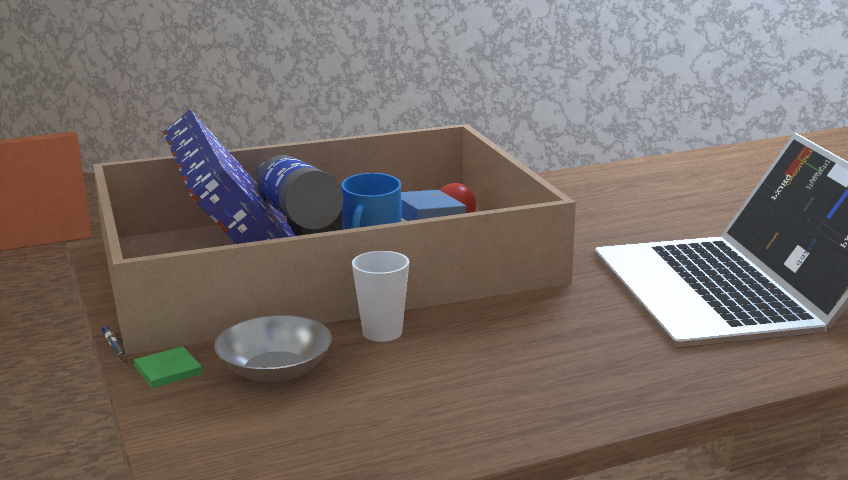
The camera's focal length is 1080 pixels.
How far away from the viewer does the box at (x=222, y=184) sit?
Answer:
Estimated at 4.4 feet.
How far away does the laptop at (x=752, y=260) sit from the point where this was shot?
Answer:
5.0 feet.
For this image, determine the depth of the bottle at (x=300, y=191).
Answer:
Maybe 4.5 feet.
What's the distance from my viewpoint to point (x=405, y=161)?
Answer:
5.8 feet or so.
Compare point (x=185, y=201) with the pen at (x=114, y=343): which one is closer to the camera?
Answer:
Going with the pen at (x=114, y=343).
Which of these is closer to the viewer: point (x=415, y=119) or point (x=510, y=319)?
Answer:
Point (x=510, y=319) is closest.
